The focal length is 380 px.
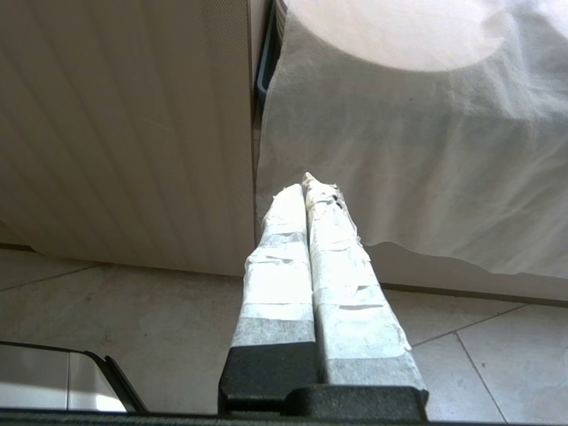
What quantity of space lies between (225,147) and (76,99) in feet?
0.476

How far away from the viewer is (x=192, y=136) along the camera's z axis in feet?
1.244

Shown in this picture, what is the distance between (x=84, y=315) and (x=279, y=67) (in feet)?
1.915

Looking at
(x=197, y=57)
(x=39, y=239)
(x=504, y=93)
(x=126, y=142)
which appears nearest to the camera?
(x=197, y=57)

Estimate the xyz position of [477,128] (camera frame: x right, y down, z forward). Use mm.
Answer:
(180, -79, 357)

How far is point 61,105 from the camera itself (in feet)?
1.169

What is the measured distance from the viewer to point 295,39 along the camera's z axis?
0.347 metres

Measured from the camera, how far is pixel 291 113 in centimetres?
36.3

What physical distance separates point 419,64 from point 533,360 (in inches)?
23.96

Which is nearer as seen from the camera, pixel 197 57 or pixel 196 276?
pixel 197 57

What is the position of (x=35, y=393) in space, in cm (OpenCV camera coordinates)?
(-25.8, 18.7, 37.7)

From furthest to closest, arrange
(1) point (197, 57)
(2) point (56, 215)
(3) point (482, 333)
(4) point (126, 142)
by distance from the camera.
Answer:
(3) point (482, 333), (2) point (56, 215), (4) point (126, 142), (1) point (197, 57)

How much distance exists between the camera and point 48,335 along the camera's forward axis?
0.654m

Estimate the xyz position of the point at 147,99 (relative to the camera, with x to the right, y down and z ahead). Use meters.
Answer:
(-0.125, -0.103, 0.340)

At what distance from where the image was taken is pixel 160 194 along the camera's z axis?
1.565 ft

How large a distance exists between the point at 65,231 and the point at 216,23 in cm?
46.8

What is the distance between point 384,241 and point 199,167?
0.901 ft

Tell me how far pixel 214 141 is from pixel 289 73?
3.97 inches

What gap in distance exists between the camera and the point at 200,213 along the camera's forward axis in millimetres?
508

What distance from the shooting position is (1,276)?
70.7 cm

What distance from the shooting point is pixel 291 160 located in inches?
16.04

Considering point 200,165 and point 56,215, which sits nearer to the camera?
point 200,165

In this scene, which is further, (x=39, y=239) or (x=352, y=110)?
(x=39, y=239)
